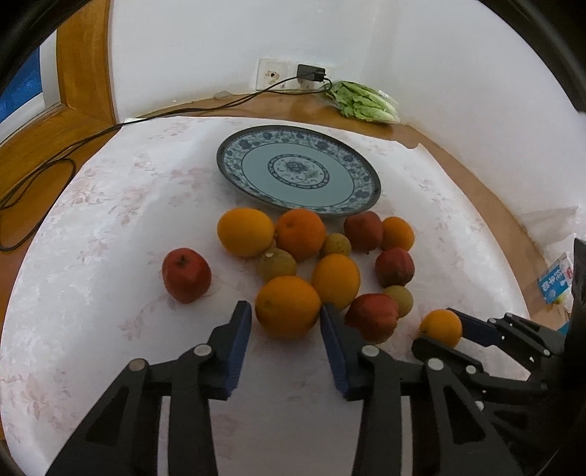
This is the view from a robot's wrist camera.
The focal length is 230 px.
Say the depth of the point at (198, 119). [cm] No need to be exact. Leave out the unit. 31
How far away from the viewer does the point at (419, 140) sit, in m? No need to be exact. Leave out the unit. 0.48
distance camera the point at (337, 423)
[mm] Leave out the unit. 99
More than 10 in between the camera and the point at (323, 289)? no
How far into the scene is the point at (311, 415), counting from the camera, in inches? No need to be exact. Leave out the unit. 4
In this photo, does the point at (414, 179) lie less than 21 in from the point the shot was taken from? yes
